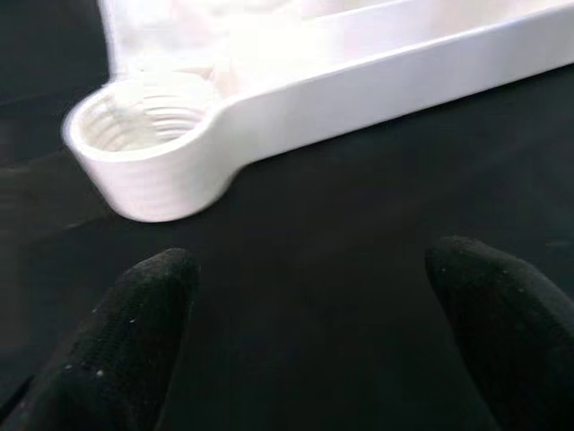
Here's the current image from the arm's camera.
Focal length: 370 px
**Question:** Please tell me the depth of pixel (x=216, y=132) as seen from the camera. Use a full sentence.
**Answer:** Relative to the camera, pixel (x=216, y=132) sits at a depth of 167 millimetres.

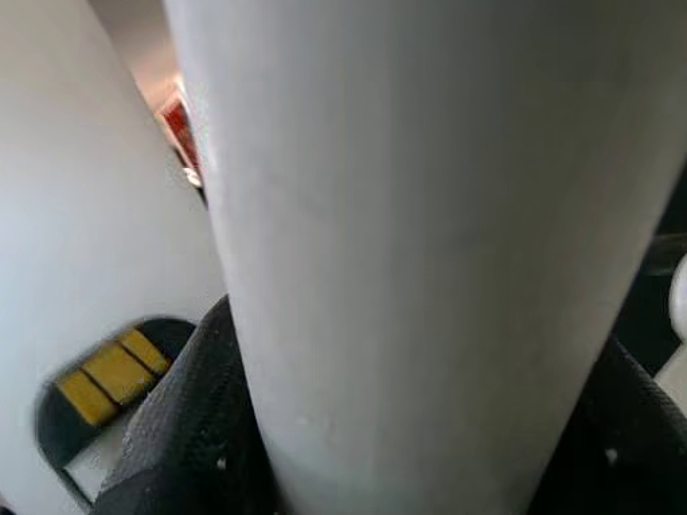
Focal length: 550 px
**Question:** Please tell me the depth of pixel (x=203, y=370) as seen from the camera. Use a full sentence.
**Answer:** Relative to the camera, pixel (x=203, y=370) sits at a depth of 66 millimetres.

